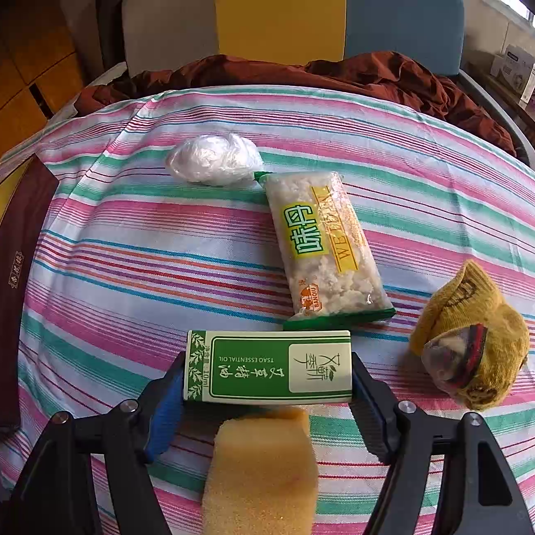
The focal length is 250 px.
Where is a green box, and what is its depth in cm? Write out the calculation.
Pixel: (268, 366)
Opposite edges: (267, 331), (267, 405)
Apparent span = 405 - 331 = 74 px
Actual span ≈ 3.0 cm
Distance = focal length * actual span / apparent span = 250 * 3.0 / 74 = 10.1 cm
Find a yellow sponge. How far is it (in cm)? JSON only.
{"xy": [262, 473], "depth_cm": 6.2}
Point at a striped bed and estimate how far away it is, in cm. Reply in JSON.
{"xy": [107, 255], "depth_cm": 15.7}
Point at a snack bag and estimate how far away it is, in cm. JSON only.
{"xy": [323, 246], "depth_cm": 12.9}
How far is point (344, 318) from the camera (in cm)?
12.6
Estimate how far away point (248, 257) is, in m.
0.152
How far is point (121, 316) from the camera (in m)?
0.139
